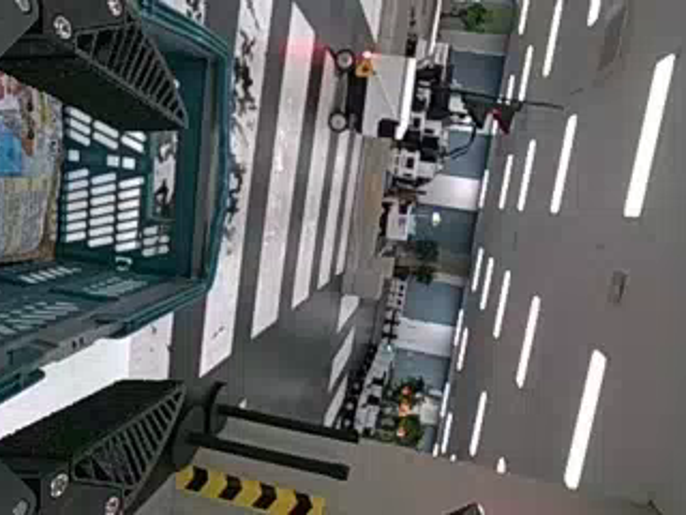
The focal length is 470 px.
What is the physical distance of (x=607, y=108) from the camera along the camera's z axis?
4655 millimetres

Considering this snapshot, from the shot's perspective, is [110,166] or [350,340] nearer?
[110,166]

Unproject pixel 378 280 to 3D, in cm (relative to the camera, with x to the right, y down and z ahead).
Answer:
(52.6, 33.0, 685.4)

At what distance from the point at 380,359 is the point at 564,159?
7.381 meters

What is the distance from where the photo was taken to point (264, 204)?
307.6cm

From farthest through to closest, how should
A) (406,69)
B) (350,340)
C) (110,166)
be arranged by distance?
(350,340)
(406,69)
(110,166)

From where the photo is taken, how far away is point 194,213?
0.388m

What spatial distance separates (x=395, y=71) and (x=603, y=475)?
12.035 ft

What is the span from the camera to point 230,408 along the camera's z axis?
110.61 inches

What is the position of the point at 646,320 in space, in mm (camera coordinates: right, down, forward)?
(2110, 440, 3153)

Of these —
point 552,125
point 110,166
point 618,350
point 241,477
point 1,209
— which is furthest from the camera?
point 552,125

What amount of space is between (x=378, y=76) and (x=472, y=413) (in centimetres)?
730.9

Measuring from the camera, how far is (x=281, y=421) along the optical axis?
2750mm

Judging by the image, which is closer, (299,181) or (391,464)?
(391,464)

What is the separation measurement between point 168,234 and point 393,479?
104.75 inches

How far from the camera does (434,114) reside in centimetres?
943.9

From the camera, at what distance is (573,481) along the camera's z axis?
153.53 inches

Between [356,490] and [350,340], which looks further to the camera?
[350,340]

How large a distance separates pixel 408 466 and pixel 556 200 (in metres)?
4.468

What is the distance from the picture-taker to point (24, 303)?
30.7 centimetres

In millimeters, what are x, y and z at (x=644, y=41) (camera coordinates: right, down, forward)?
(2690, -1929, 4027)

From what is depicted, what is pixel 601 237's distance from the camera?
4274mm

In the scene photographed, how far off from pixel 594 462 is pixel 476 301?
828.8 centimetres
